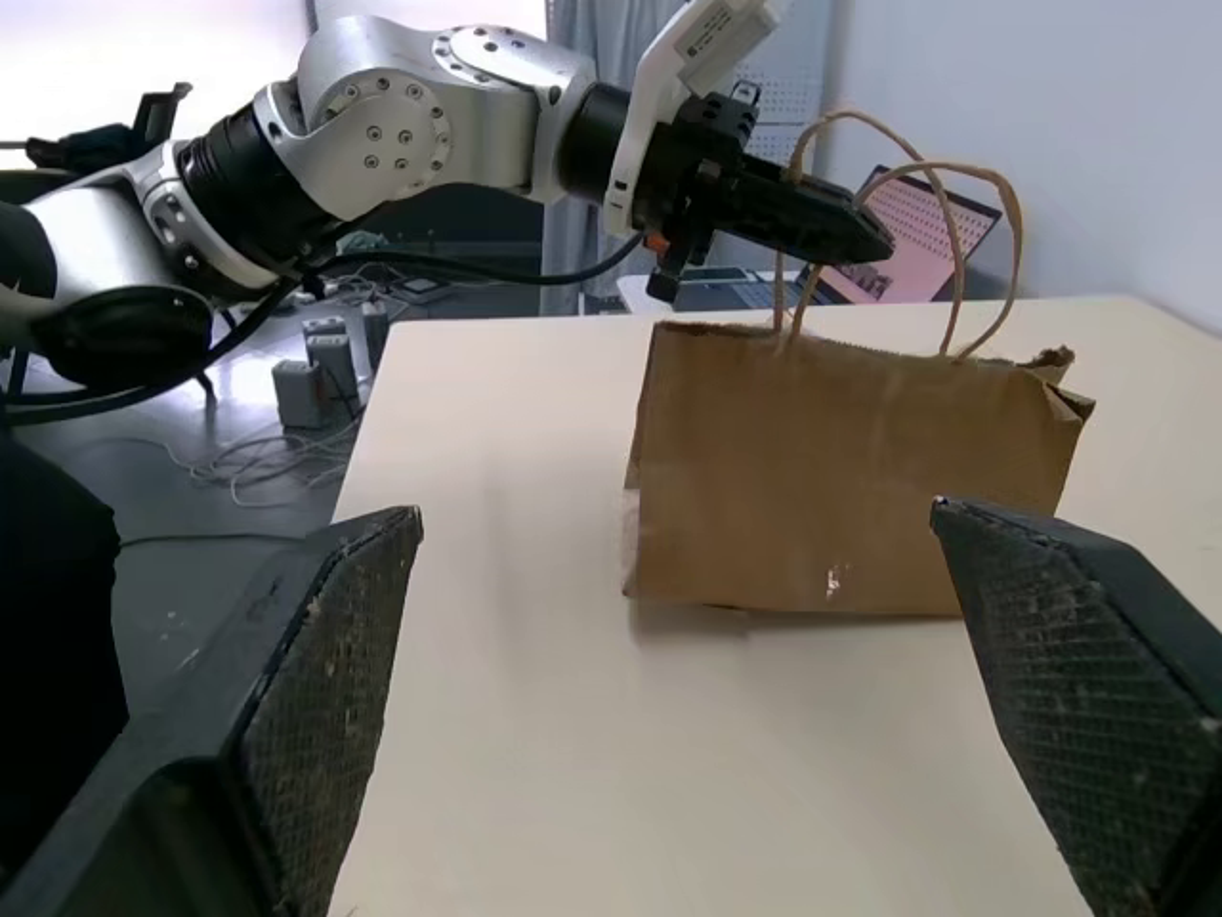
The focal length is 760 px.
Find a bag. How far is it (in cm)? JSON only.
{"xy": [842, 470], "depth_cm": 33.6}
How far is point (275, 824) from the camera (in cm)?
6.1
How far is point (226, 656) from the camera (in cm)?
6.3
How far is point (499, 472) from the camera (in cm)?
46.9
